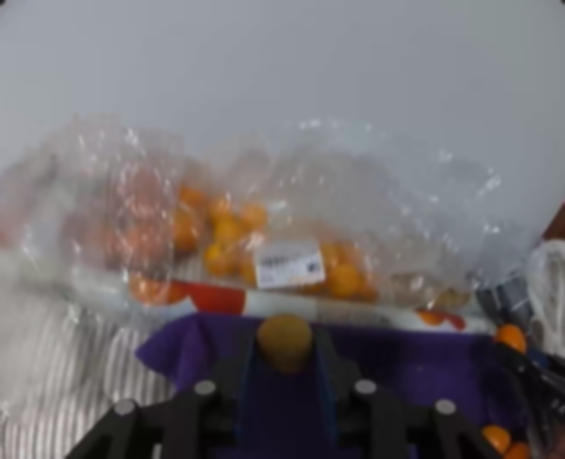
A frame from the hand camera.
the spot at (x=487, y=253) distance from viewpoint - 0.234 m
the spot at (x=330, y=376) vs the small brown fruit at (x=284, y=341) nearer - The spot at (x=330, y=376)
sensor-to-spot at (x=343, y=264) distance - 0.232 m
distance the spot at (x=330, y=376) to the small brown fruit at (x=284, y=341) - 0.031 m
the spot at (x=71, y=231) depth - 0.147 m
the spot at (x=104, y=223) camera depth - 0.157 m
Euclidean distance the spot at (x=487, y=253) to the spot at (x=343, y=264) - 0.174 m
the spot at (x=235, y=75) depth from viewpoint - 0.210 m
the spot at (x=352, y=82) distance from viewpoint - 0.223 m
